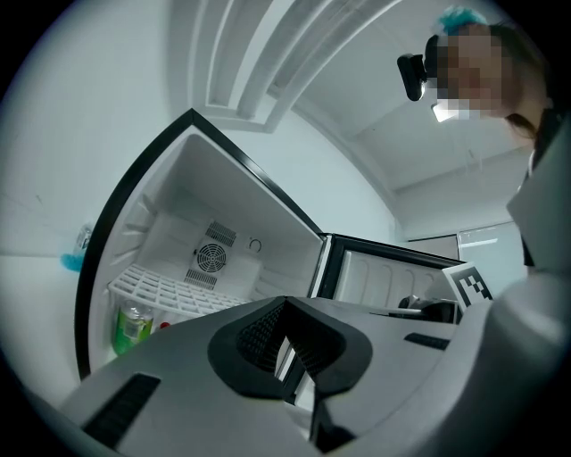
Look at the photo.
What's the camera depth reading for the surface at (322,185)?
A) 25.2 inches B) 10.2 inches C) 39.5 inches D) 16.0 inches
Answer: C
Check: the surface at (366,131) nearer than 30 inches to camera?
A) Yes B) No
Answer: B
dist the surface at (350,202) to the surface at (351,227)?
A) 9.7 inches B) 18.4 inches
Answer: A
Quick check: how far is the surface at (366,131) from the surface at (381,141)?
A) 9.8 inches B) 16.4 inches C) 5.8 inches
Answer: A
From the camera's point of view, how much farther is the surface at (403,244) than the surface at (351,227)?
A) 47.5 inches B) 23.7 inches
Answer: B
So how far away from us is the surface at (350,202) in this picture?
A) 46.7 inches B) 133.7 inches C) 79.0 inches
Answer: A
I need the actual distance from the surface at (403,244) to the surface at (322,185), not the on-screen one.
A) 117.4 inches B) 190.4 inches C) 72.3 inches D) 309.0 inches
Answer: C
